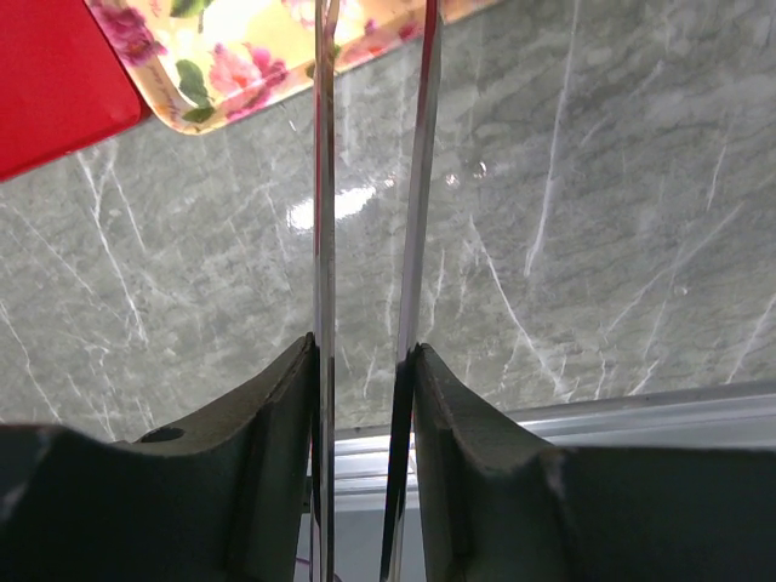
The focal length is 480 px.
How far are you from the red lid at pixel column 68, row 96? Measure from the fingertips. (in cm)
25.3 cm
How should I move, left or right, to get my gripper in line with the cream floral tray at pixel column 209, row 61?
Left
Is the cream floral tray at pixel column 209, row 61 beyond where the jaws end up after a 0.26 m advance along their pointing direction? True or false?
False
